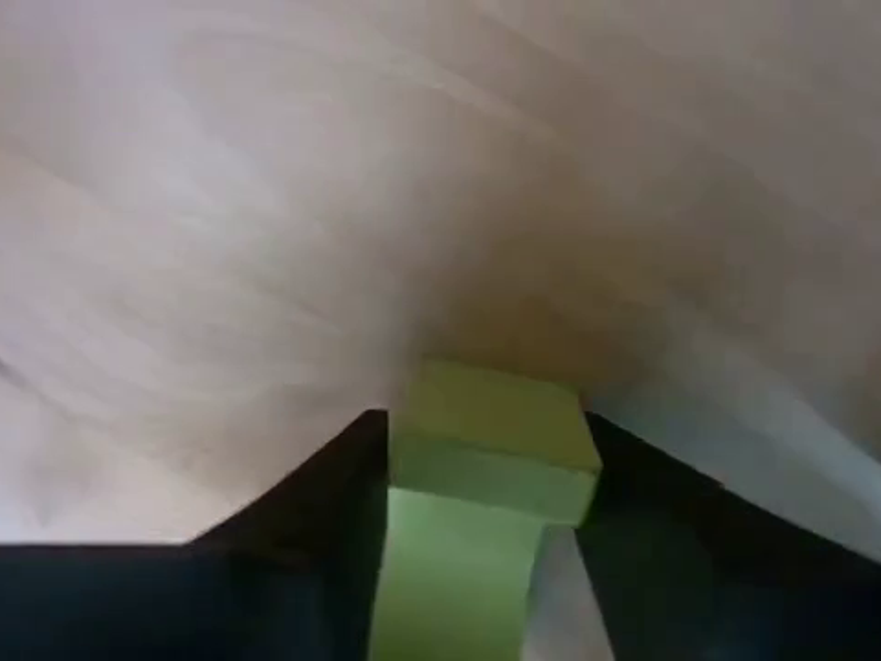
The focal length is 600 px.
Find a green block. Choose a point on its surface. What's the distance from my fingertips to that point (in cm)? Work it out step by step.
Where the fingertips would meet: at (462, 440), depth ≈ 11.0 cm
Green block: at (489, 432), depth ≈ 9.4 cm
Forward = object depth − fingertip depth = 9.4 − 11.0 = -1.6 cm
Right of the fingertips ≈ 0.3 cm
Down from the fingertips ≈ -0.4 cm
Distance = √(forward² + right² + down²) = √((-1.6)² + 0.3² + (-0.4)²) = 1.7 cm
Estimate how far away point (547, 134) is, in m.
0.10
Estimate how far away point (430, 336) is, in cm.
10.8
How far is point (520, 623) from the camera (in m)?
0.11
